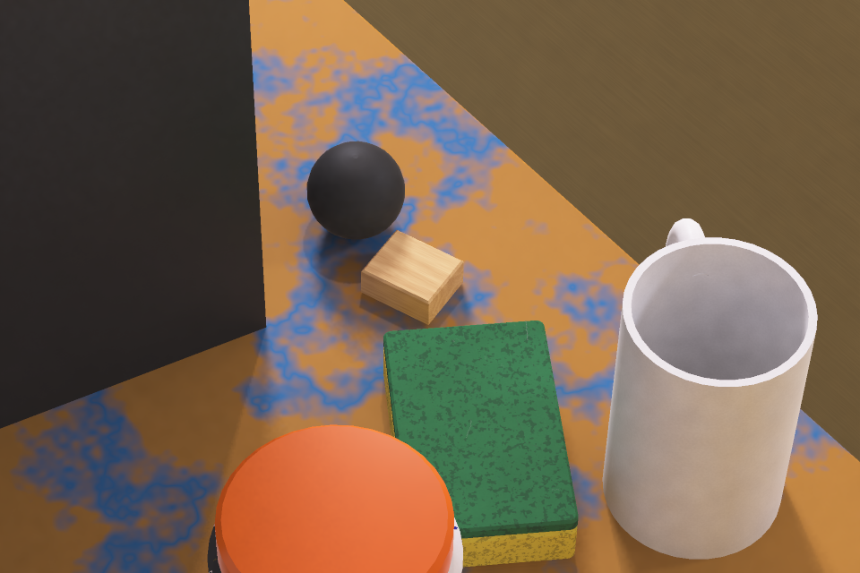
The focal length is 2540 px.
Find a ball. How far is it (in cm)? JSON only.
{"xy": [356, 190], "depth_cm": 100.6}
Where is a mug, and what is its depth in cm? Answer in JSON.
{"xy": [698, 431], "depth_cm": 87.8}
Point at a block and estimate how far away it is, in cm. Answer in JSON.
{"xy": [412, 277], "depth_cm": 100.4}
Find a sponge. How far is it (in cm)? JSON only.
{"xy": [487, 434], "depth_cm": 94.1}
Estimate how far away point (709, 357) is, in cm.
94.8
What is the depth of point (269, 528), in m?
0.765
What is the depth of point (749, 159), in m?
1.392
